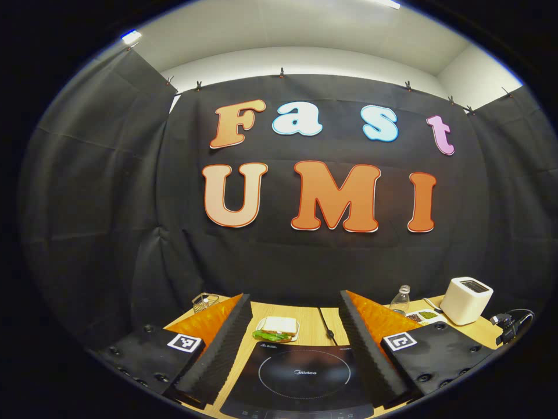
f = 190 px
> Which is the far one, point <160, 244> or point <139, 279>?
point <160, 244>
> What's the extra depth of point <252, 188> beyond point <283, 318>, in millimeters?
218
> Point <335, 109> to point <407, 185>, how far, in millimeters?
513
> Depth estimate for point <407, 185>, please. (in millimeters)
633
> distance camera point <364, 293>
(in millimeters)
685
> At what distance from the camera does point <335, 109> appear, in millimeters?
720
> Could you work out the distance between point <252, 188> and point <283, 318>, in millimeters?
582
